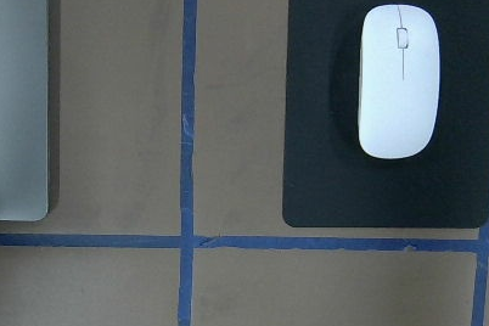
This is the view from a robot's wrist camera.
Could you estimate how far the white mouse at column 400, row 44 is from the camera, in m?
about 0.405 metres

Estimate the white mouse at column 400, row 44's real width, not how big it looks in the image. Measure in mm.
about 57 millimetres

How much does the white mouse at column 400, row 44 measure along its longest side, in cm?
about 11.0 centimetres

